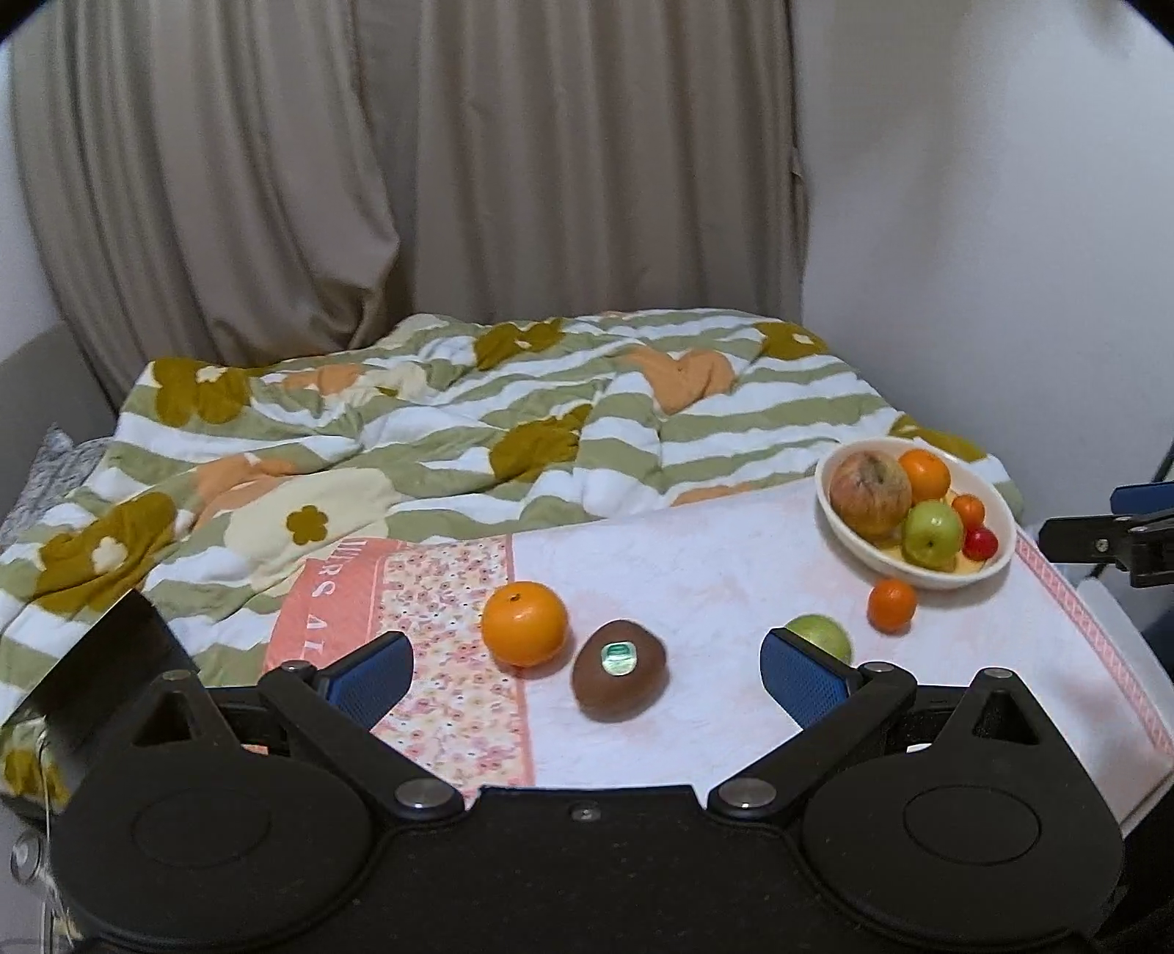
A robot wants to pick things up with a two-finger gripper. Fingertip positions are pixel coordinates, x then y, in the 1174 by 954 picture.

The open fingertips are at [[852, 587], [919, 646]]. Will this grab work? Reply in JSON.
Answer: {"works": true}

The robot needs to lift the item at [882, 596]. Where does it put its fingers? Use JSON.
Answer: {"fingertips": [[856, 605], [917, 623]]}

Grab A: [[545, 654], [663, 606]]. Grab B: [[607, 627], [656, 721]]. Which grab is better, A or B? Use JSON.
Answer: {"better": "B", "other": "slips"}

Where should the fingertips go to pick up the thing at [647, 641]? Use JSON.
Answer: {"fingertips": [[557, 713], [679, 653]]}

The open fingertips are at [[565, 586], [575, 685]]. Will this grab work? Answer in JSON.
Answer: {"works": false, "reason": "slips"}

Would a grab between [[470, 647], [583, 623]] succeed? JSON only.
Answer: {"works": true}

